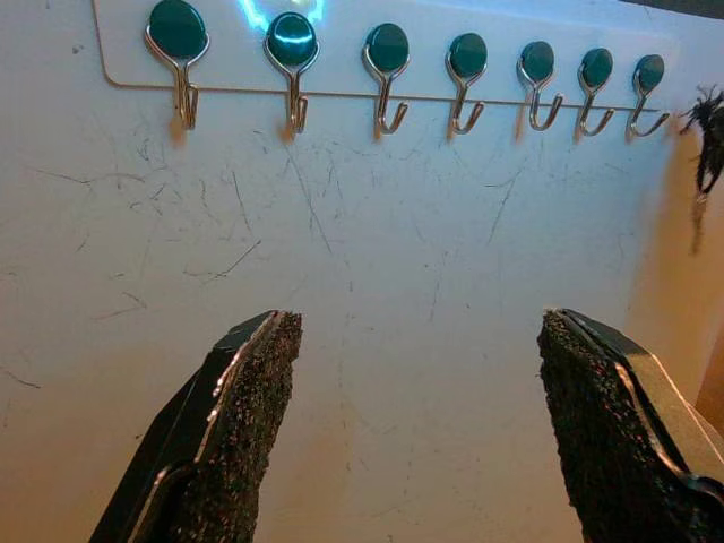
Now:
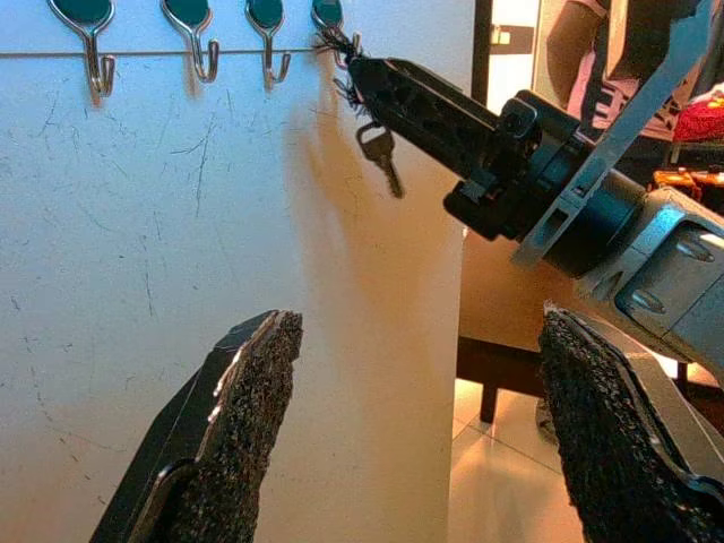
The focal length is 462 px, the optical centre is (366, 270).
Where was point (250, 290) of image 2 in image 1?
[508, 319]
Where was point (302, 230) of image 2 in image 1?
[567, 275]
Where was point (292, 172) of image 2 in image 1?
[573, 219]
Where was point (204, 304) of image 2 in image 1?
[470, 322]
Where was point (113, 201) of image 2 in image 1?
[435, 219]
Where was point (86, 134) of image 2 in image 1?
[434, 161]
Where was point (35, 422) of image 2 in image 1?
[333, 382]
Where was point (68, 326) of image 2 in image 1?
[376, 312]
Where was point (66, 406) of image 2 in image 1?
[354, 377]
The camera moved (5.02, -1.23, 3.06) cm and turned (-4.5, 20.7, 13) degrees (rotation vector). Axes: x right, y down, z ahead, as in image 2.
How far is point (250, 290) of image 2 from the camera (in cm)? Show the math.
Same point in image 1: (508, 319)
Lens distortion: small
With the camera's turn undone = (508, 319) rotated by (4.5, -20.7, -13) degrees = (341, 268)
Disparity in x = 341 - 250 = 91 px
Pixels from centre = 341 - 366 = -25 px
Depth = (focal length · move right - pixels from centre · move ahead) / disparity = (462 · 5.02 - (-25) · 3.06) / 91 = (2319.24 - (-76.5)) / 91 = 2395.74 / 91 = 26.3 cm
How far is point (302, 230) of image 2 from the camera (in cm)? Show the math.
Same point in image 1: (567, 275)
Lens distortion: small
With the camera's turn undone = (567, 275) rotated by (4.5, -20.7, -13) degrees = (383, 216)
Disparity in x = 383 - 302 = 81 px
Pixels from centre = 383 - 366 = 17 px
Depth = (focal length · move right - pixels from centre · move ahead) / disparity = (462 · 5.02 - 17 · 3.06) / 81 = (2319.24 - 52.02) / 81 = 2267.22 / 81 = 28.0 cm
